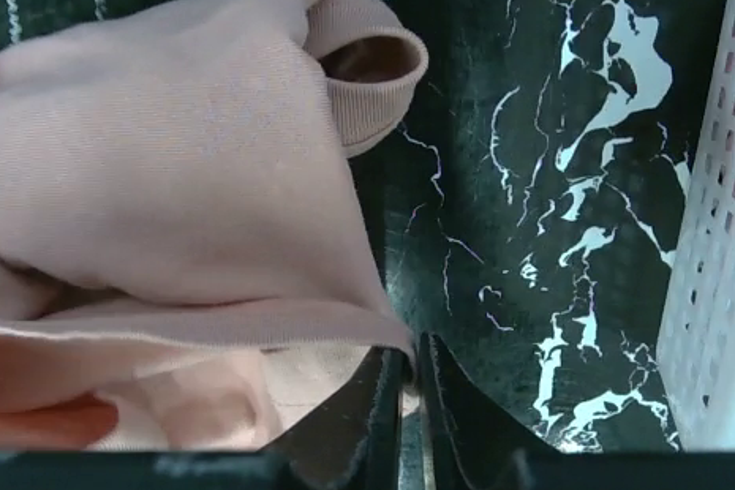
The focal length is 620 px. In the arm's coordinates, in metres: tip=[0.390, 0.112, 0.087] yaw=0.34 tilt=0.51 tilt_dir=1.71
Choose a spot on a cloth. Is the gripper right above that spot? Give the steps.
Cloth: at (157, 166)
Spot straight below the gripper: (387, 241)
Offset right in the picture ≈ -0.056 m
Offset up in the picture ≈ 0.042 m
Picture right, in the arm's axes = (cos(yaw), sin(yaw)) = (cos(0.34), sin(0.34)) = (0.943, 0.333)
Picture up, in the arm's axes = (-sin(yaw), cos(yaw)) = (-0.333, 0.943)
Move = offset right · picture right + offset up · picture up = -0.056 · (0.943, 0.333) + 0.042 · (-0.333, 0.943) = (-0.067, 0.021) m
New position = tip + move = (0.390, 0.112) + (-0.067, 0.021) = (0.323, 0.133) m
Length of the move = √((-0.067)² + 0.021²) = 0.070 m
Lined up (within 0.02 m)? 0.070 ≥ 0.02, so no
